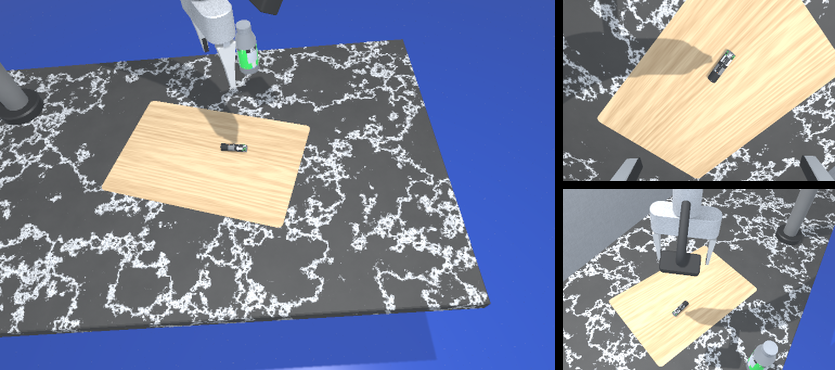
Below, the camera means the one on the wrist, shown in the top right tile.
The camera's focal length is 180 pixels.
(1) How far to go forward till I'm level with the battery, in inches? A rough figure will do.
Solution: around 7 inches
